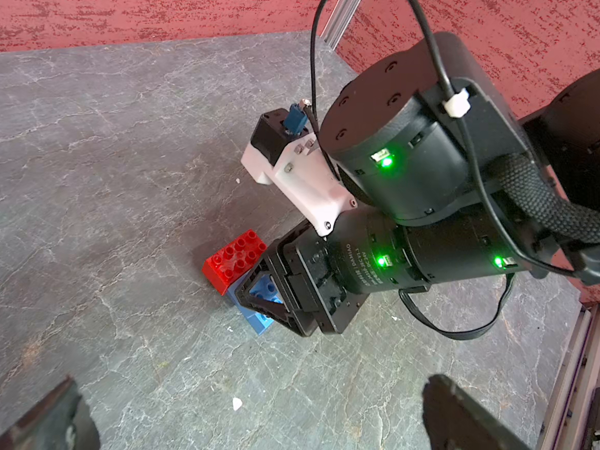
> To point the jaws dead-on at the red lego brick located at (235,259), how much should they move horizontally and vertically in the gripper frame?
0.7in left, 4.5in down.
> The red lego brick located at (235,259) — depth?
About 13.2in.
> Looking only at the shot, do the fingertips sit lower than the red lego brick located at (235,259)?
Yes.
